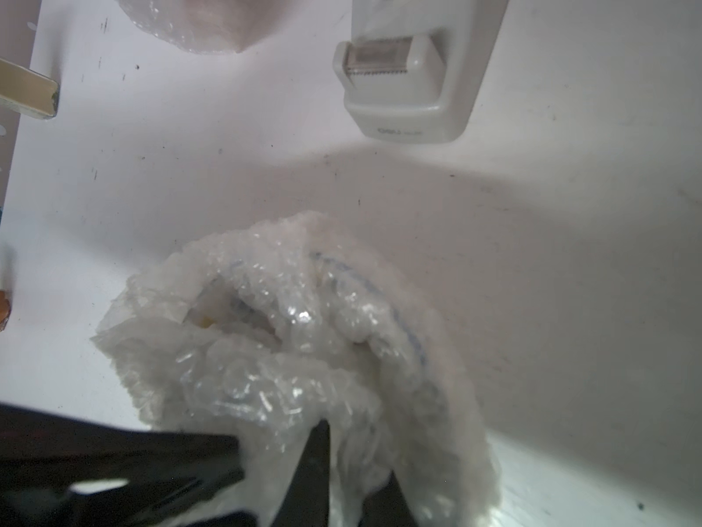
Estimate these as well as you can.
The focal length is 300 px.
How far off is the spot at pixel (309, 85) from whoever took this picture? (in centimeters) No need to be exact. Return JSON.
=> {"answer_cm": 17}
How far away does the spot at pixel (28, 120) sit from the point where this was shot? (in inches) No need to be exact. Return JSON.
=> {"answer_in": 16}
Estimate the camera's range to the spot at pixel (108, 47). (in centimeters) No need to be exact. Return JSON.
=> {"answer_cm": 29}
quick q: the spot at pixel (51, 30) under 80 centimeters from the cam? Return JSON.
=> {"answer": true}
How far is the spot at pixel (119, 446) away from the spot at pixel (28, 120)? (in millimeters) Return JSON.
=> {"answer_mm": 556}
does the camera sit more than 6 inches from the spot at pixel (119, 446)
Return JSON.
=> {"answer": false}
